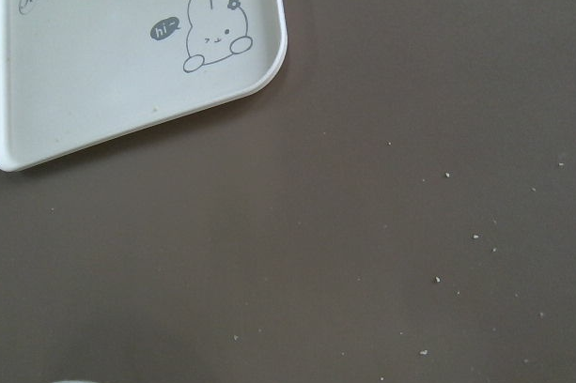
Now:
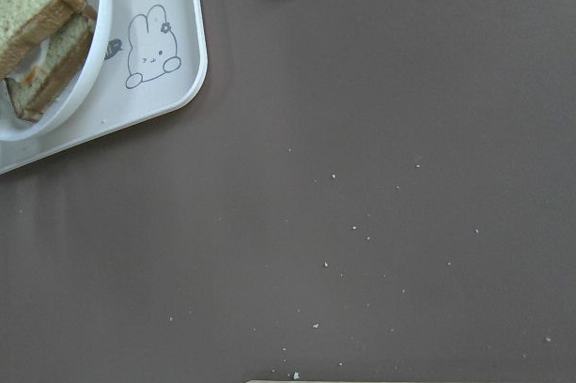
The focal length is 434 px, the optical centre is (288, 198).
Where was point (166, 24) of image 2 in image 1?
[235, 0]
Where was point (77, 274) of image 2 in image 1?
[120, 282]
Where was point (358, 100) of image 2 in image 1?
[479, 86]
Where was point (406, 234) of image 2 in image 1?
[544, 245]
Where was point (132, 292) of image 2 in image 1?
[188, 304]
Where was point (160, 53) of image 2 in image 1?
[226, 32]
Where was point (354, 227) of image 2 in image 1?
[476, 236]
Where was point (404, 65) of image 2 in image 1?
[540, 45]
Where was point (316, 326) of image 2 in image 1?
[424, 353]
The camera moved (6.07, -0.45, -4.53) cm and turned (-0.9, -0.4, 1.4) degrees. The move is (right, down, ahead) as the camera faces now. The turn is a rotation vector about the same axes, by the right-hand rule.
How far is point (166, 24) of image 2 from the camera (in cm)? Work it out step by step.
Match in image 1: (235, 0)
Lens distortion: small
With the camera's turn undone = (235, 0) rotated by (0.9, 0.4, -1.4) degrees = (233, -7)
Shift in x = 233 − 166 = 67 px
Pixels from centre = 233 − 288 = -55 px
Depth = (focal length × move right − pixels from centre × move ahead) ÷ shift = (434 × 6.07 − (-55) × (-4.53)) ÷ 67 = (2634.38 − 249.15) ÷ 67 = 2385.23 ÷ 67 = 35.6 cm
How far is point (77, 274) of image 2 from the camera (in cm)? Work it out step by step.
Match in image 1: (120, 282)
Lens distortion: small
With the camera's turn undone = (120, 282) rotated by (0.9, 0.4, -1.4) degrees = (126, 279)
Shift in x = 126 − 77 = 49 px
Pixels from centre = 126 − 288 = -162 px
Depth = (focal length × move right − pixels from centre × move ahead) ÷ shift = (434 × 6.07 − (-162) × (-4.53)) ÷ 49 = (2634.38 − 733.86) ÷ 49 = 1900.52 ÷ 49 = 38.8 cm
